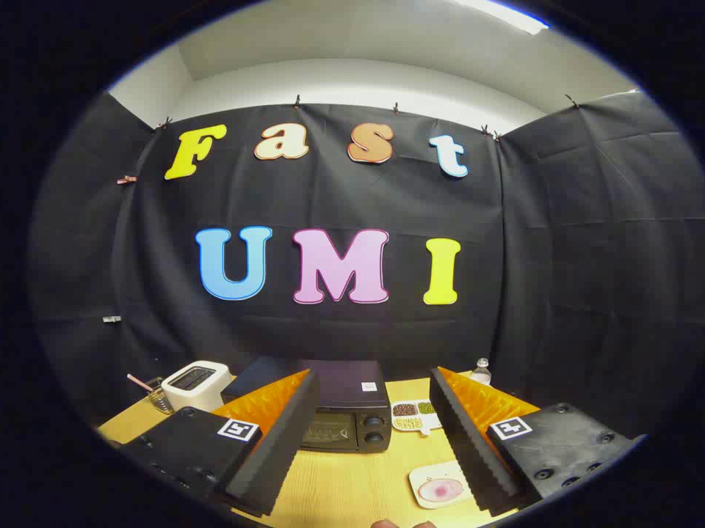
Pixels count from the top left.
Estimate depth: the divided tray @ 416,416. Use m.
0.489 meters
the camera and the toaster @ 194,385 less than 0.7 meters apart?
Yes
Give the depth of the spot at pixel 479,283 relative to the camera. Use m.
0.974 meters
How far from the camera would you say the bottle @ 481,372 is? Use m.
0.494 meters
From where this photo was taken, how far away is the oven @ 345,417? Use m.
0.335 meters
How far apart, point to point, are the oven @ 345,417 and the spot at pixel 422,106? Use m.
1.558 meters
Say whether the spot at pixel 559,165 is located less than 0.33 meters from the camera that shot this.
No
